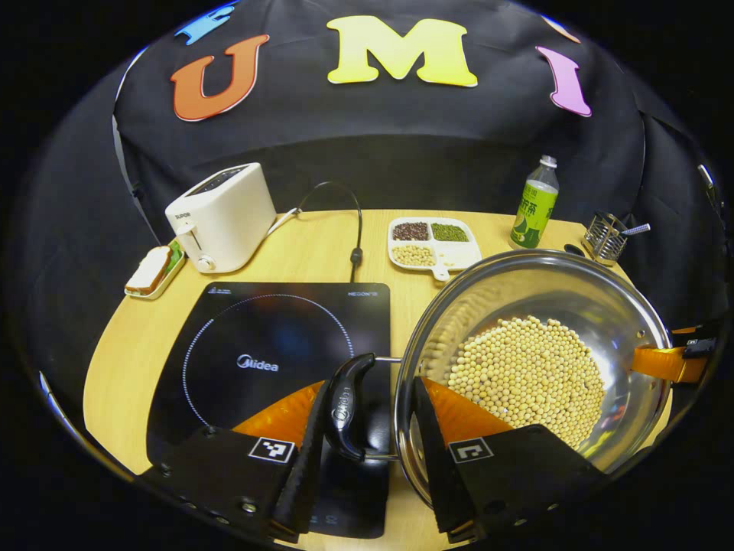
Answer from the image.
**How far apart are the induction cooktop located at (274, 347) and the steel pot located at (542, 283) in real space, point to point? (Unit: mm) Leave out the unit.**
280

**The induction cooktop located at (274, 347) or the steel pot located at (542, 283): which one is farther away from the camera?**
induction cooktop

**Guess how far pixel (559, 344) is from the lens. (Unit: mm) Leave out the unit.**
178

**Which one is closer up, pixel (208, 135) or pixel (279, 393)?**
pixel (279, 393)

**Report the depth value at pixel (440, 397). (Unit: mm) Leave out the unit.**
107

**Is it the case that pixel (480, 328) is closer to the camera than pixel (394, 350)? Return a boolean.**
true

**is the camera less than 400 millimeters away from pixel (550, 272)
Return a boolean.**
true

